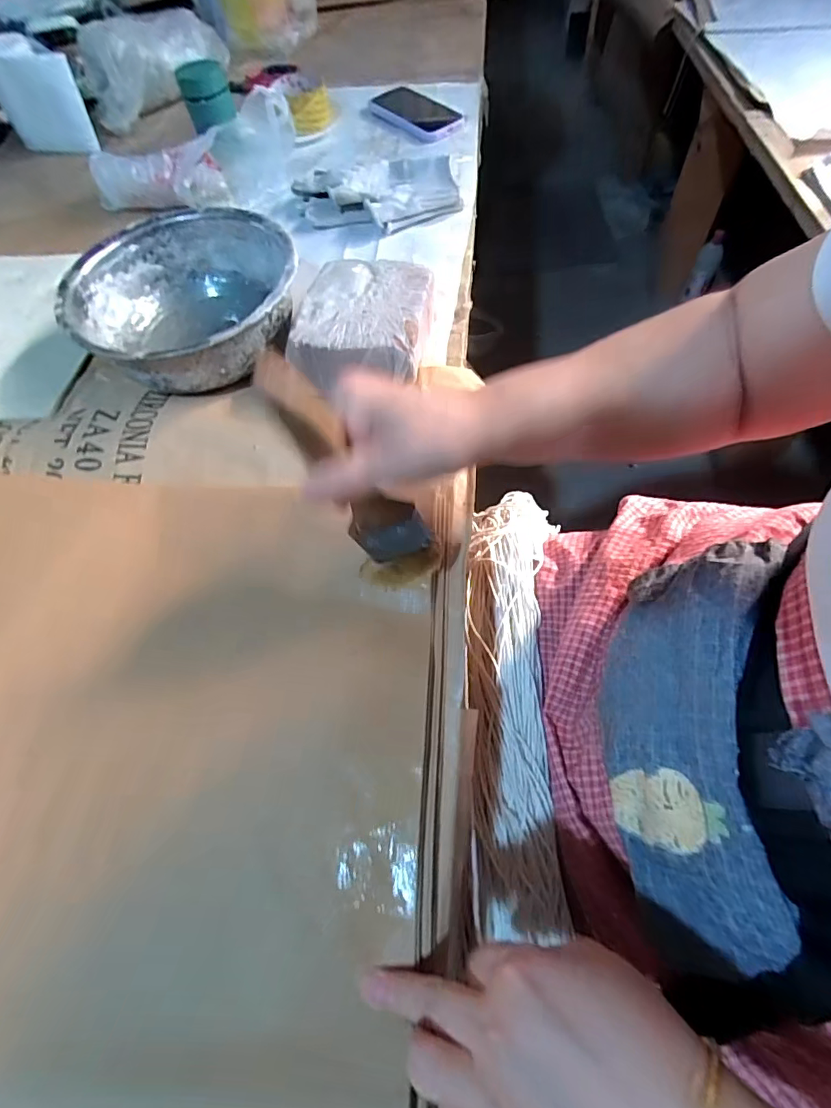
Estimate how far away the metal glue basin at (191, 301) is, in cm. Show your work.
Edges: (55, 301), (292, 301)
Actual size: about 23.7 cm
Apparent size = 292 - 55 = 237 px
Focal length: about 470 px
Distance from the camera = focal length * actual size / apparent size = 470 * 23.7 / 237 = 47.0 cm
